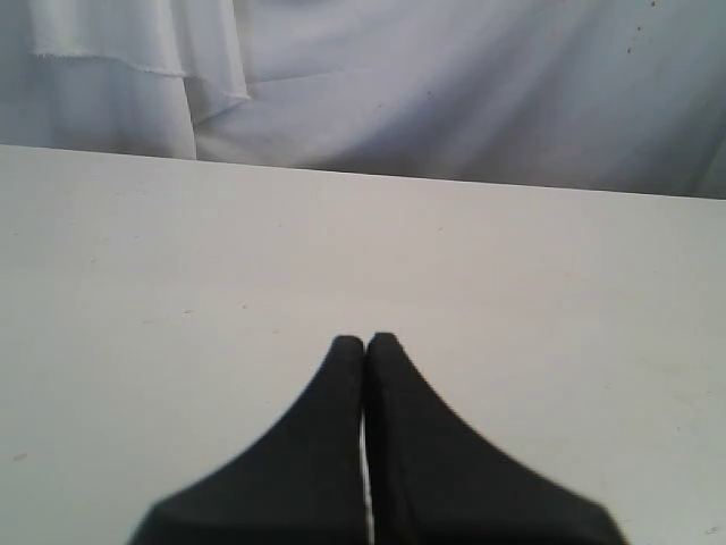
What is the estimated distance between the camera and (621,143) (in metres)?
0.892

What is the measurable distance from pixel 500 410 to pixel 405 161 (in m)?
0.588

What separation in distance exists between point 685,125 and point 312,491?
978mm

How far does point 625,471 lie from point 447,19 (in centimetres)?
65.9

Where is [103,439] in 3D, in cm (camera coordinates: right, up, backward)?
(-15.1, -11.3, -33.1)

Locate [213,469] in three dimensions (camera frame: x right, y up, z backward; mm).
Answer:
(-83, -126, -319)

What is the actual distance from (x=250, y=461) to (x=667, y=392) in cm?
41.0

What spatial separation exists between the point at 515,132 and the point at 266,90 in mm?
400

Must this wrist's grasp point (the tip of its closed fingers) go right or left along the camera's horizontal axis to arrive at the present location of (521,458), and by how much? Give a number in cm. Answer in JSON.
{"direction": "right", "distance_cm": 9.5}

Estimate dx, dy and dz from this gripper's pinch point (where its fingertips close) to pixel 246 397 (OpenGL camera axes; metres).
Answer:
(-0.076, -0.067, -0.247)

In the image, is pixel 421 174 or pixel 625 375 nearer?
pixel 625 375

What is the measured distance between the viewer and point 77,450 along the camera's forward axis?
325 millimetres

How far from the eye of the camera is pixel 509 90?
85.5cm

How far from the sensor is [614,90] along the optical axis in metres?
0.852

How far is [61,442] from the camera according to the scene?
1.078 ft

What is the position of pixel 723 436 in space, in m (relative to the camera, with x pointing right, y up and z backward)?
(0.236, -0.123, -0.367)

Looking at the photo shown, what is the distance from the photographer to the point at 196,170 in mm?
676

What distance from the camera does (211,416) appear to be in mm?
352

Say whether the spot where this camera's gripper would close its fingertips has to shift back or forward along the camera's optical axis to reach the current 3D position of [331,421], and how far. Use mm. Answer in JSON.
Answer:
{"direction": "back", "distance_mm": 40}

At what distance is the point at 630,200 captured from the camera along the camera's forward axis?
68.7cm

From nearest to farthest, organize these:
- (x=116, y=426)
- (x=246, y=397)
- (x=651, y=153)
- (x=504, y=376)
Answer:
(x=116, y=426) < (x=246, y=397) < (x=504, y=376) < (x=651, y=153)

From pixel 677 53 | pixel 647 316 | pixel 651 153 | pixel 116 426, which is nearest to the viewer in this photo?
pixel 116 426

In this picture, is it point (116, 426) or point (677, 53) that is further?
point (677, 53)

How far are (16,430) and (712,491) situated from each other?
411 mm

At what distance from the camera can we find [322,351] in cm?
41.1

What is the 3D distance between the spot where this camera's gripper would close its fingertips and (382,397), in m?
0.032
